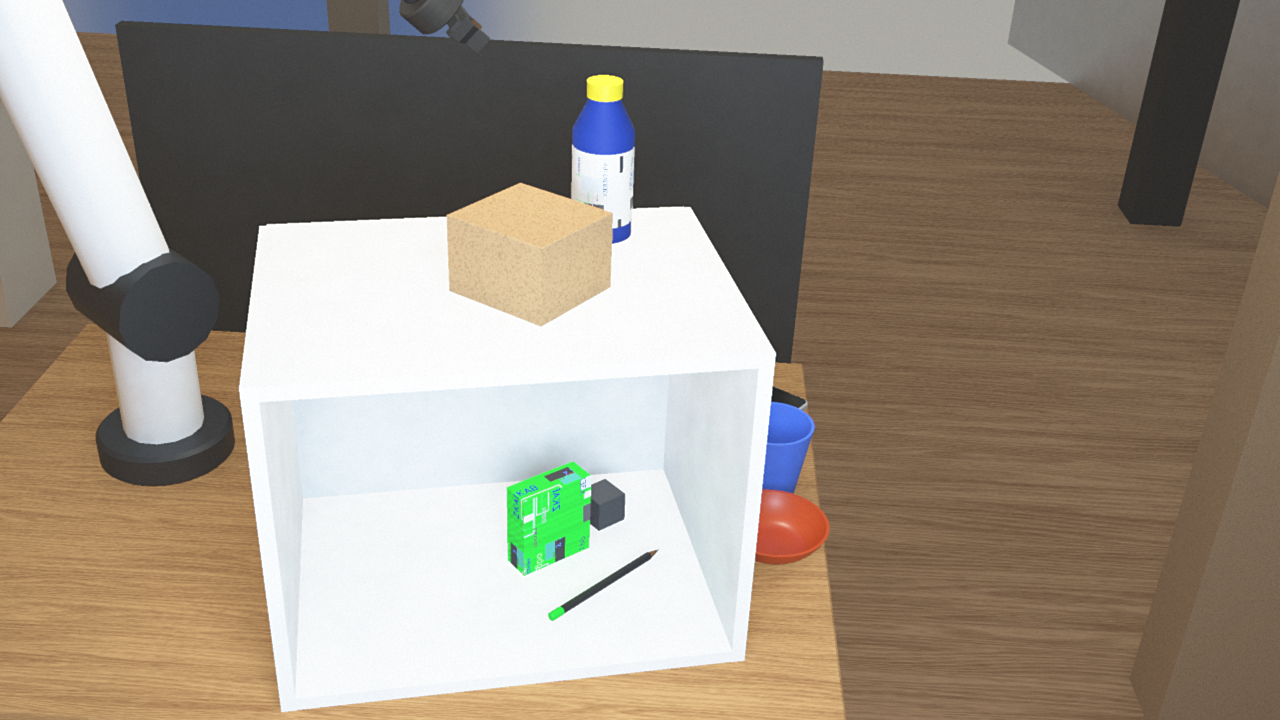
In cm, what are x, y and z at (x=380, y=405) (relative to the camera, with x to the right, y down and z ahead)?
(-24.8, 4.4, 125.5)

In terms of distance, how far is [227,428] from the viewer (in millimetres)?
1356

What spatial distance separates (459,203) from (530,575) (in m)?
0.707

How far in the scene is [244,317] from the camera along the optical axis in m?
1.862

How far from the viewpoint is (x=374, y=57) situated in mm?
1667

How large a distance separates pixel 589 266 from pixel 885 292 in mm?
2886

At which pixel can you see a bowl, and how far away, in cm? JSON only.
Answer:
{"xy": [788, 528], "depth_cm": 128.8}

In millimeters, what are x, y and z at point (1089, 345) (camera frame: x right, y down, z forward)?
(1226, -40, 3576)

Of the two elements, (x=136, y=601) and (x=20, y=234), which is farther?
(x=20, y=234)

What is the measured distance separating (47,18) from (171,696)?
0.566 meters

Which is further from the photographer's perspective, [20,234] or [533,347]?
[20,234]

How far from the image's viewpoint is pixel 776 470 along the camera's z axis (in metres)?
1.307

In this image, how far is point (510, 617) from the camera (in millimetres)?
1149

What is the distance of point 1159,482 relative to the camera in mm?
3007

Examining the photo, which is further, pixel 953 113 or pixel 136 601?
pixel 953 113

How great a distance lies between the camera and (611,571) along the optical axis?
1.209 metres

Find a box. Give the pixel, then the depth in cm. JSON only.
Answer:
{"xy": [548, 517], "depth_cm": 118.5}

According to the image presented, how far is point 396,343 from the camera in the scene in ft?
3.188

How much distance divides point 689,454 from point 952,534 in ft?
5.616
